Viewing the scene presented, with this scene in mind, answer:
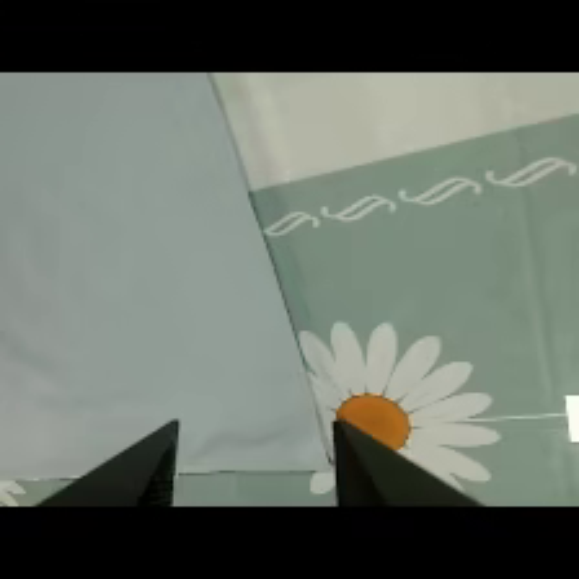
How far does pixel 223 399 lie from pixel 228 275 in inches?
3.01

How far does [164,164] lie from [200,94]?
0.038 m

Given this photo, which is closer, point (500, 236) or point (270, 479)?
point (500, 236)

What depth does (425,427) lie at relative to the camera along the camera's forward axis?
1.007 feet

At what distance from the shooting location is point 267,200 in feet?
0.918

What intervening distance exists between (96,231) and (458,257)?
182mm

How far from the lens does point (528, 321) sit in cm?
26.9

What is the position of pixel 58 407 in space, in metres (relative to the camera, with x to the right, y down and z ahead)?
(-0.124, 0.054, 0.380)

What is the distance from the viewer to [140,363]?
1.131 feet

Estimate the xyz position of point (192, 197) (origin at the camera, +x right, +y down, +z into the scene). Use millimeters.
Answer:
(-29, -61, 290)

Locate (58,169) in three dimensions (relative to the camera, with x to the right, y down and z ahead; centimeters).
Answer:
(-9.9, -7.9, 30.5)

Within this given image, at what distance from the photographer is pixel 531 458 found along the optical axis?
0.973 ft

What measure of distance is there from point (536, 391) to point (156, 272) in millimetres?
197

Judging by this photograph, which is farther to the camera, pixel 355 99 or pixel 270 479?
pixel 270 479

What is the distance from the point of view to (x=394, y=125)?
250mm

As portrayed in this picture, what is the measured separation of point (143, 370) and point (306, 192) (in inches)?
5.70

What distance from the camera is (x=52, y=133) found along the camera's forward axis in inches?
11.67

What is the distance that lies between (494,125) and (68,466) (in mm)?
326

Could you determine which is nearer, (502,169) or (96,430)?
(502,169)

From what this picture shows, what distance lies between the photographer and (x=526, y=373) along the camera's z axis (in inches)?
10.99

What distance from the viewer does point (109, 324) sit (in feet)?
1.112
